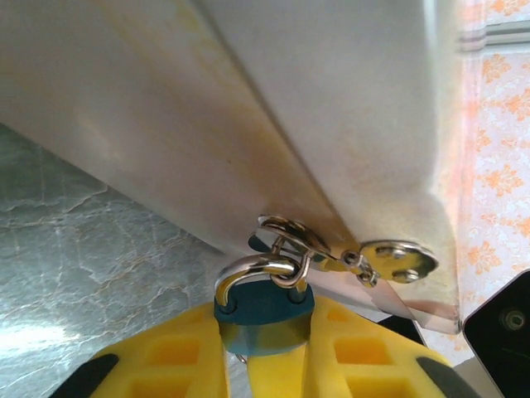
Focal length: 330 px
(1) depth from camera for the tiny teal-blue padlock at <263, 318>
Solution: about 8cm
